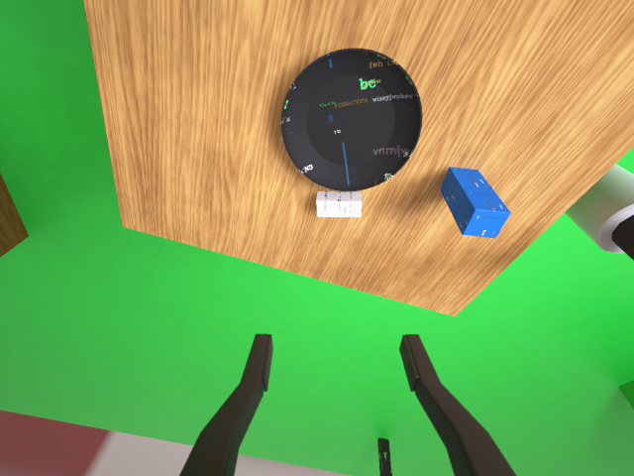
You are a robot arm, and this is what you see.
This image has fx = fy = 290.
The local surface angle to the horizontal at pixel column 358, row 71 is 27°.
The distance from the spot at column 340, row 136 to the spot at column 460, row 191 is 153 millimeters.
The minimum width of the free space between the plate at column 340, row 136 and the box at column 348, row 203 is 12 millimeters.
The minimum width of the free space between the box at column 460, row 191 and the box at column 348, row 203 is 104 millimeters.
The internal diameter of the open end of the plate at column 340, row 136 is 152 millimeters.
